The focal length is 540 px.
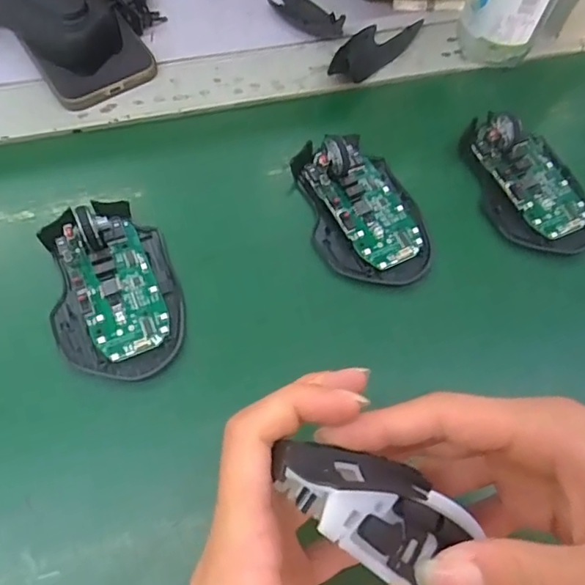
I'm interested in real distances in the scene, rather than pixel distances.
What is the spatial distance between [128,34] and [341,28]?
0.543 ft

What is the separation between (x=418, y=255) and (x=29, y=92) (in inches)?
11.87

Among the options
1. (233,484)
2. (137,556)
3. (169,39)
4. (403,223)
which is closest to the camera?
(233,484)

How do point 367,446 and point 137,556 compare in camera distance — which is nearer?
point 367,446

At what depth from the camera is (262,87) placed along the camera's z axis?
41.1 centimetres

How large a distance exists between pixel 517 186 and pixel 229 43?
24.8 cm

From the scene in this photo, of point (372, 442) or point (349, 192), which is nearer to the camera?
point (372, 442)

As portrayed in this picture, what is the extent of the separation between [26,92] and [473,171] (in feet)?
1.078

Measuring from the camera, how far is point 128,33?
420 mm

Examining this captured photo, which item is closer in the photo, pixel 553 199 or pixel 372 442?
pixel 372 442

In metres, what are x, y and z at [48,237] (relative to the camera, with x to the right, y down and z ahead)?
(-0.150, -0.034, 0.332)

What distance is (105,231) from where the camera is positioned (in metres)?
0.336

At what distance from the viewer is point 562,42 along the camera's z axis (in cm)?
45.2

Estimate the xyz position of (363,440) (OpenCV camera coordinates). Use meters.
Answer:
(0.026, 0.055, 0.202)

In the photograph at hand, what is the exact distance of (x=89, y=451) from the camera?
0.973 feet

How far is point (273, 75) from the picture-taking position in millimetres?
416

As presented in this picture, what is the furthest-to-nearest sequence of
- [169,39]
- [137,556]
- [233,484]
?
[169,39], [137,556], [233,484]

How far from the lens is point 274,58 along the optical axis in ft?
1.385

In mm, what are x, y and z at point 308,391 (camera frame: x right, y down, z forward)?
(6, 36, 193)

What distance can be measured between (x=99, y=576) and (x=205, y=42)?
1.242 ft

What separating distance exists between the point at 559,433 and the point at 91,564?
22.9cm

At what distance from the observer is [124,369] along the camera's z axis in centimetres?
30.8

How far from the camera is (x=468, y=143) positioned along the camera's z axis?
0.392 m
